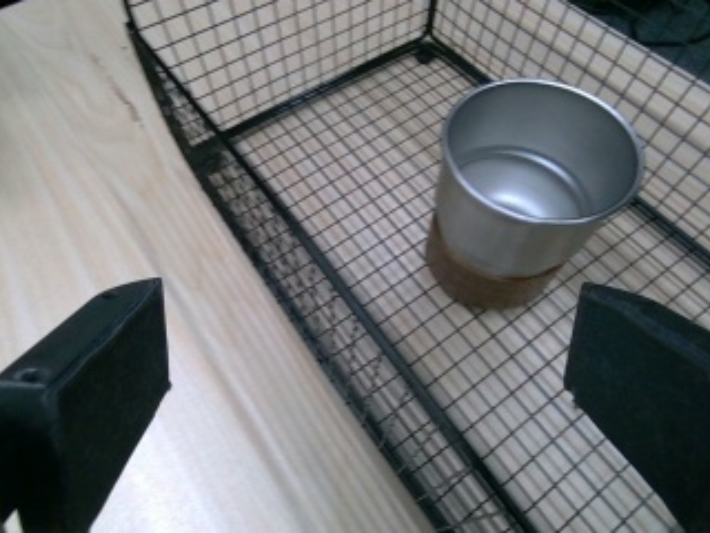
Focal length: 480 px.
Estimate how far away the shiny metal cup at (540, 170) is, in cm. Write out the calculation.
True size ≈ 8.6 cm
Endpoints: (540, 81), (540, 272)
Apparent size = 272 − 81 = 191 px
Distance from the camera = focal length × true size ÷ apparent size = 480 × 8.6 ÷ 191 = 21.6 cm
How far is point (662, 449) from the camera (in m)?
0.07
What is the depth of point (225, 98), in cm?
34.9
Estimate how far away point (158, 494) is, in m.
0.22
